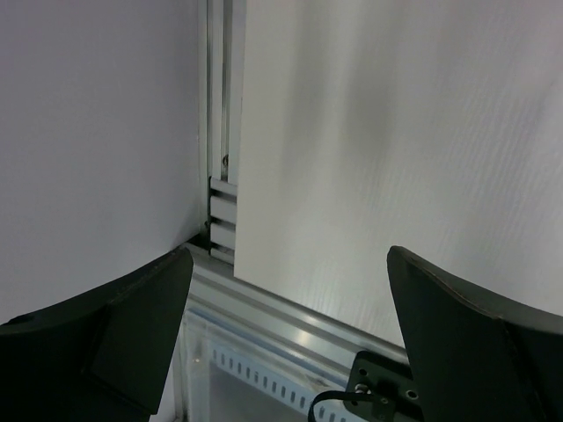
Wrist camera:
Input: Let me know the depth of the point at (177,24). (Unit: centimetres) Format: JSON
Output: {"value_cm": 27.4}
Input: Find the depth of the point at (506,204). (Unit: centimetres) Format: JSON
Output: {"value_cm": 19.9}
Input: In terms of distance to the camera, which is greater: the point at (116,36) or the point at (478,158)? Format: JSON
Output: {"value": "point at (116,36)"}
Input: The point at (274,206) and the point at (149,338): which of them is farther from the lens? Format: JSON
Output: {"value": "point at (274,206)"}
